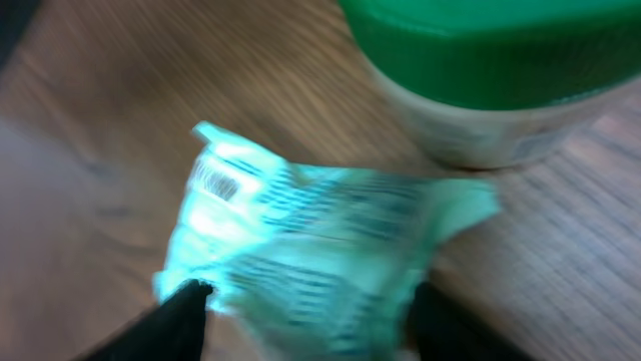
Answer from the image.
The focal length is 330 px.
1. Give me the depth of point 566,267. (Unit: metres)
0.099 m
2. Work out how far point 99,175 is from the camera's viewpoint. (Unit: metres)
0.188 m
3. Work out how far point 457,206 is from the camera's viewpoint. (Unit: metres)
0.109 m
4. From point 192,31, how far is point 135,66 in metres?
0.044 m
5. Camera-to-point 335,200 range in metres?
0.115 m
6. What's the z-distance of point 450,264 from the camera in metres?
0.111 m
